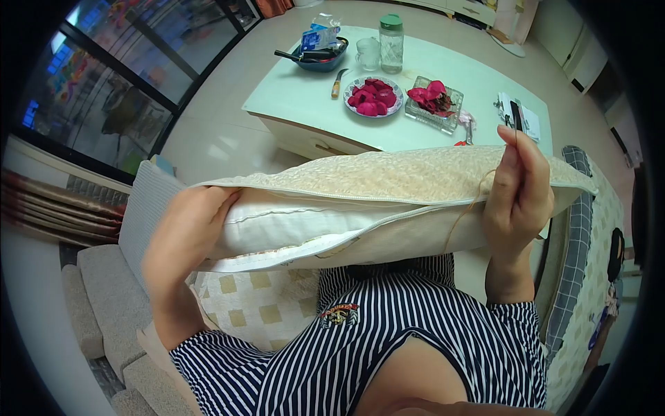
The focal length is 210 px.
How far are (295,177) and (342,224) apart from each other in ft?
0.25

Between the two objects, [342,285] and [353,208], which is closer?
[353,208]

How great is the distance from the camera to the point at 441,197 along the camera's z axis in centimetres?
17.7

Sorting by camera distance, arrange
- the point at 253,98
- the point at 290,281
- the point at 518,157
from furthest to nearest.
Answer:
the point at 253,98 → the point at 290,281 → the point at 518,157

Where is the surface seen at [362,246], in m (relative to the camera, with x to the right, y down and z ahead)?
(0.039, 0.031, 0.211)

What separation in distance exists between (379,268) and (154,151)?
223.7cm

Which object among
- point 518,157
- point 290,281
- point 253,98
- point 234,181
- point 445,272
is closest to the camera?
point 518,157

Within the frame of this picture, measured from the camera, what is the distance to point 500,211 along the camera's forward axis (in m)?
0.13

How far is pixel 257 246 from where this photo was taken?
23.6 centimetres

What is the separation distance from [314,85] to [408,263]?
2.299 ft

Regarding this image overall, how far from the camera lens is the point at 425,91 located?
1.803 ft

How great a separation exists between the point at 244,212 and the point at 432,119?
0.61 m

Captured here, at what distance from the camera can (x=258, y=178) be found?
254mm

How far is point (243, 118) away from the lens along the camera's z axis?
1.87 meters

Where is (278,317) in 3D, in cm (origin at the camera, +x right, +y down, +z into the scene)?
(-14.3, 32.4, 60.8)

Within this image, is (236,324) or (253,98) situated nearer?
(236,324)

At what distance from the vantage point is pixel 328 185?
0.21 m

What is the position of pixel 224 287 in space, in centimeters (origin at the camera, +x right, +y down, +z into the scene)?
(-34.8, 25.5, 65.4)

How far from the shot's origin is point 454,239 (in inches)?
7.69

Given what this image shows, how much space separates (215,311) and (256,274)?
0.24 m

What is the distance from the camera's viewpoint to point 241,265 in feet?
0.70

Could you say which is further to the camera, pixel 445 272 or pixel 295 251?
pixel 445 272

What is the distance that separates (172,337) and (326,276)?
44.3 cm
